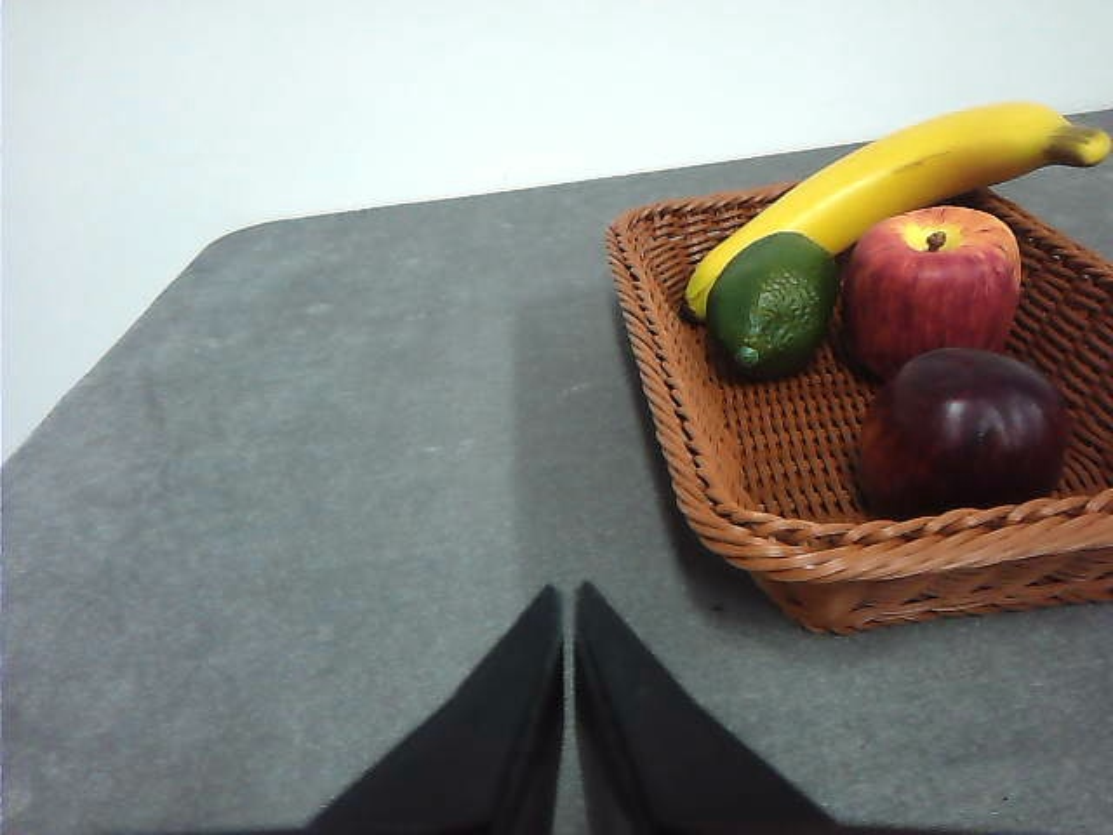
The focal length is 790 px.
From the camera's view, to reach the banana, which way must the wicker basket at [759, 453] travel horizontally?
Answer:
right
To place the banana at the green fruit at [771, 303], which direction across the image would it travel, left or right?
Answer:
left
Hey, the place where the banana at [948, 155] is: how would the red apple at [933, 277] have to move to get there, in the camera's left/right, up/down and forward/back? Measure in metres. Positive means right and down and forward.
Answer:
[0.037, -0.069, 0.065]
